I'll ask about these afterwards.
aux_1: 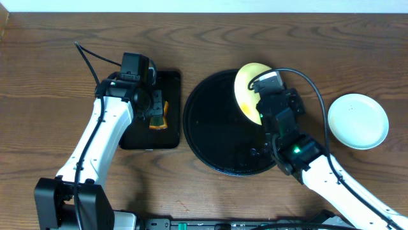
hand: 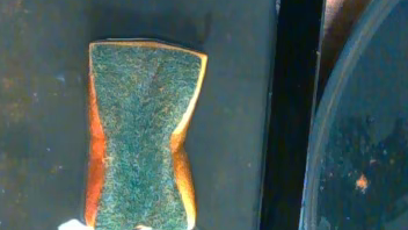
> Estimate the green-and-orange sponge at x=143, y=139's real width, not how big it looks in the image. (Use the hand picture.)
1.7 inches or so.
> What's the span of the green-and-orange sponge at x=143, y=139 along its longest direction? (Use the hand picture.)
Roughly 3.4 inches.
